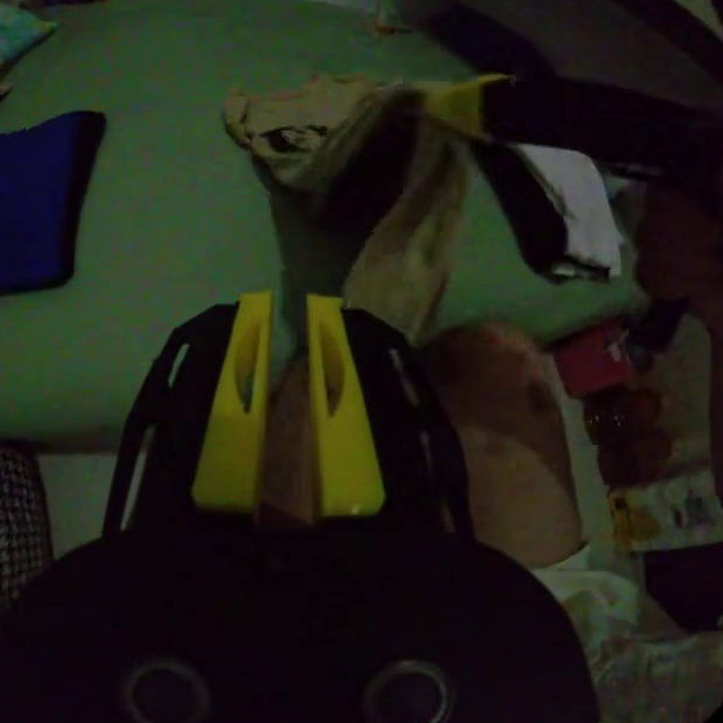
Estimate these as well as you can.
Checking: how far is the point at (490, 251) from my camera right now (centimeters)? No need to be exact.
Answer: 64 cm
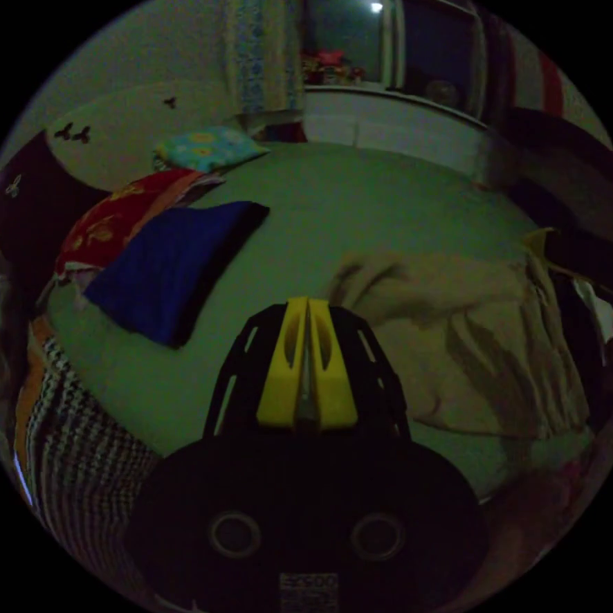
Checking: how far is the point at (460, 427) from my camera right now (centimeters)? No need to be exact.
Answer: 18 cm
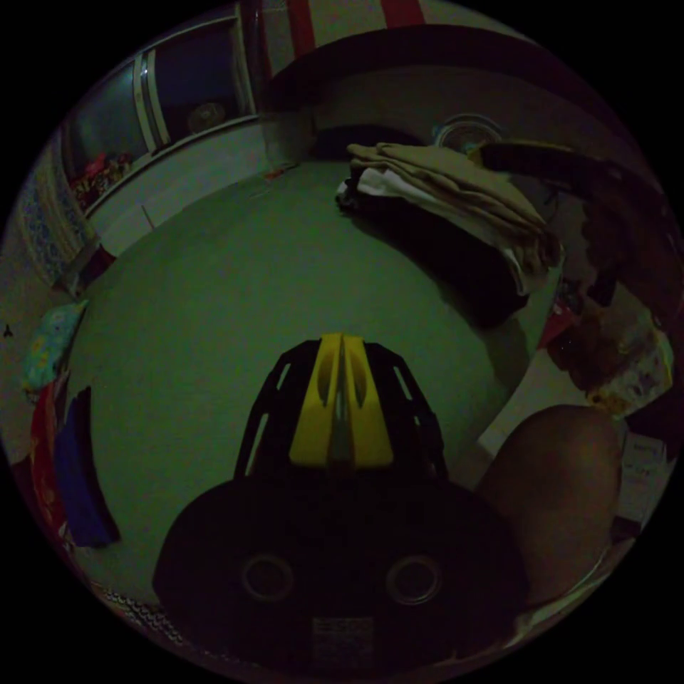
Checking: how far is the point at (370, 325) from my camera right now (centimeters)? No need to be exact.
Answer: 30 cm
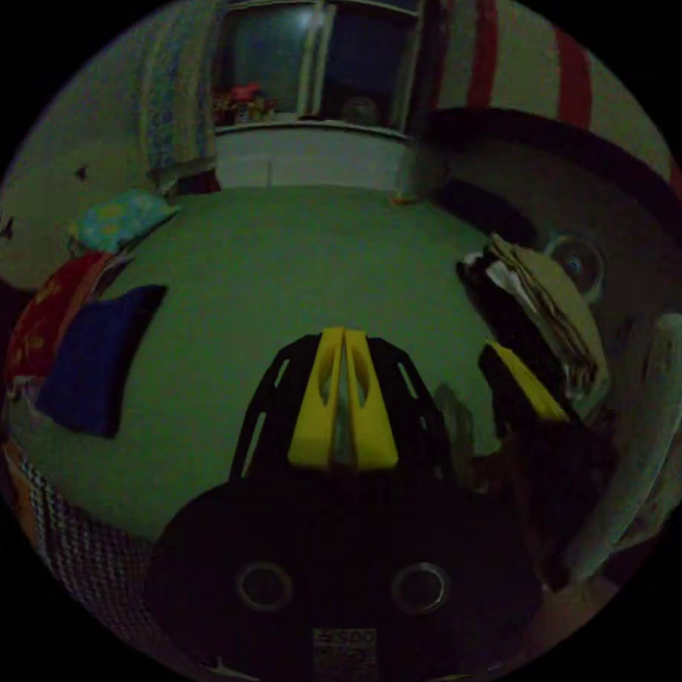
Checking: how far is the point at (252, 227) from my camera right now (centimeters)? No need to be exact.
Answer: 76 cm
